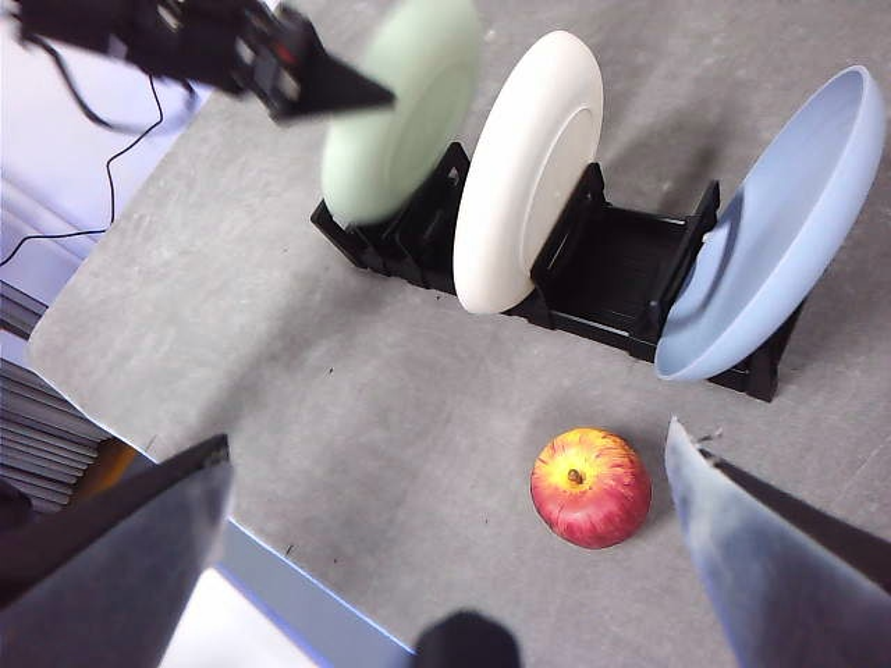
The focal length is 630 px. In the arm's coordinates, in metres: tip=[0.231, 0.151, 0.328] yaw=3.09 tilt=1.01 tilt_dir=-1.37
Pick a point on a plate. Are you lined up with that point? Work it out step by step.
Plate: at (539, 138)
Where the gripper would land if it went straight down: (645, 652)
Gap right in the image ≈ 0.003 m
Gap up in the image ≈ 0.245 m
Image right, in the arm's axes = (cos(yaw), sin(yaw)) = (cos(3.09), sin(3.09)) = (-0.999, 0.052)
Image up, in the arm's axes = (-sin(yaw), cos(yaw)) = (-0.052, -0.999)
Move = gap right × image right + gap up × image up = 0.003 × (-0.999, 0.052) + 0.245 × (-0.052, -0.999) = (-0.016, -0.245) m
Target = tip + move = (0.231, 0.151) + (-0.016, -0.245) = (0.215, -0.094) m
Length of the move = √((-0.016)² + (-0.245)²) = 0.246 m
Lined up (within 0.02 m)? 0.246 ≥ 0.02, so no
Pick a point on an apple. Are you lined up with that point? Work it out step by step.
Apple: at (592, 493)
Where the gripper would land if it went straight down: (645, 652)
Gap right in the image ≈ -0.010 m
Gap up in the image ≈ 0.077 m
Image right, in the arm's axes = (cos(yaw), sin(yaw)) = (cos(3.09), sin(3.09)) = (-0.999, 0.052)
Image up, in the arm's axes = (-sin(yaw), cos(yaw)) = (-0.052, -0.999)
Move = gap right × image right + gap up × image up = -0.010 × (-0.999, 0.052) + 0.077 × (-0.052, -0.999) = (0.006, -0.077) m
Target = tip + move = (0.231, 0.151) + (0.006, -0.077) = (0.237, 0.074) m
Length of the move = √(0.006² + (-0.077)²) = 0.077 m
Lined up (within 0.02 m)? 0.077 ≥ 0.02, so no
